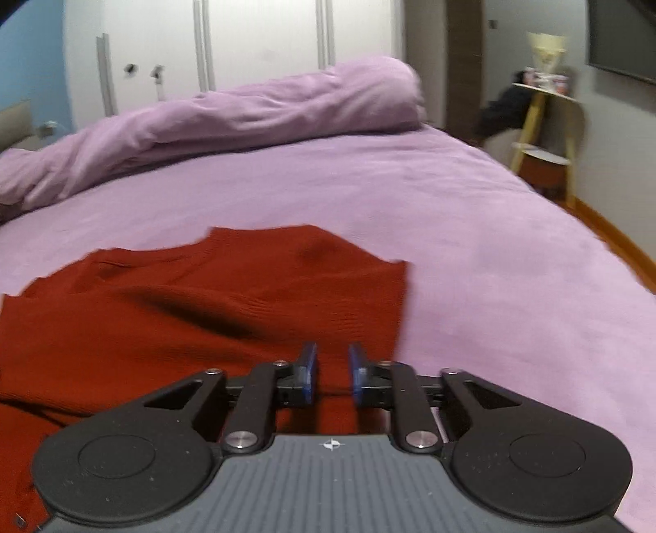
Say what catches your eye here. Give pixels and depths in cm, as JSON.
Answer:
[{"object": "yellow-legged side table", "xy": [532, 121], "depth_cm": 134.3}]

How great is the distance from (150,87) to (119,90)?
28.4cm

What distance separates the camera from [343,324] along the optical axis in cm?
18.6

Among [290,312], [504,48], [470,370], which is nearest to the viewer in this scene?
[470,370]

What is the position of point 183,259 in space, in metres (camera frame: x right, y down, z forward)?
(-0.144, -0.018, 0.272)

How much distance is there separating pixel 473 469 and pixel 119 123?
955mm

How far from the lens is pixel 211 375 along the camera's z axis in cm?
8.5

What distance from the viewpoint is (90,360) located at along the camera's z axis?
167 millimetres

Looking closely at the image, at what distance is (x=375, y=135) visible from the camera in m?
0.653

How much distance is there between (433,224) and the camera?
11.67 inches

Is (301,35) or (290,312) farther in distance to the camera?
(301,35)

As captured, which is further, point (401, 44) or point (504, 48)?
point (504, 48)

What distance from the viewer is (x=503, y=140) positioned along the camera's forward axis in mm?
1712

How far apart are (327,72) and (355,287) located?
0.822 metres

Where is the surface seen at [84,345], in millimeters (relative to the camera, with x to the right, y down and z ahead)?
(-191, 52, 175)

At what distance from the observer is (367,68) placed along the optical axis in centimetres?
65.4

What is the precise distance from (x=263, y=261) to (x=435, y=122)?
3783 millimetres

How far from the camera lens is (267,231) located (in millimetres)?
280
